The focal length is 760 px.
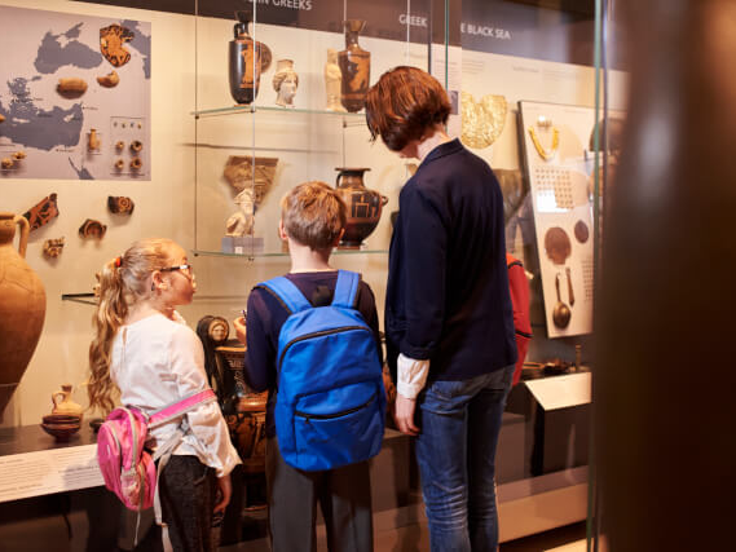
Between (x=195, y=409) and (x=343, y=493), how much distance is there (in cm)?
48

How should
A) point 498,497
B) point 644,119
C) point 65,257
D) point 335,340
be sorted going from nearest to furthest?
point 644,119 → point 335,340 → point 65,257 → point 498,497

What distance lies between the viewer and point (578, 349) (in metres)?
3.69

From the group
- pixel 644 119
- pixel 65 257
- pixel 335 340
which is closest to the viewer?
pixel 644 119

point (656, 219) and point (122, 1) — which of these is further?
point (122, 1)

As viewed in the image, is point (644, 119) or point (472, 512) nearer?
point (644, 119)

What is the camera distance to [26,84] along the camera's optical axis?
2442 mm

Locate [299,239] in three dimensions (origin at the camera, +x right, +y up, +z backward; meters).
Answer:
(-0.19, 0.10, -2.15)

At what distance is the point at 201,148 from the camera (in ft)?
9.49

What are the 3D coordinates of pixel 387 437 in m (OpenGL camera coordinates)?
(0.07, -0.62, -2.91)

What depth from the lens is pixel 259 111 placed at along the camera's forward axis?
2.92m

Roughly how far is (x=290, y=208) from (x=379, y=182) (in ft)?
3.38

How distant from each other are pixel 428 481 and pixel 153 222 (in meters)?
1.38

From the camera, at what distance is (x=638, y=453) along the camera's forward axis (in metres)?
0.23

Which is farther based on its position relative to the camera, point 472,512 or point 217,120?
point 217,120

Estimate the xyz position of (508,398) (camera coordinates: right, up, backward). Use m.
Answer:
(0.65, -0.57, -3.50)

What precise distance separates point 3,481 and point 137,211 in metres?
1.02

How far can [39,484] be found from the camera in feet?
7.46

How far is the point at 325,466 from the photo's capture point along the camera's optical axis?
2059mm

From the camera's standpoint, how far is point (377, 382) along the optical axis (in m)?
2.14

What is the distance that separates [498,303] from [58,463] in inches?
56.0

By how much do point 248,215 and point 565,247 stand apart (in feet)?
5.52

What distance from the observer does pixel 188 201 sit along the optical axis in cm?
285
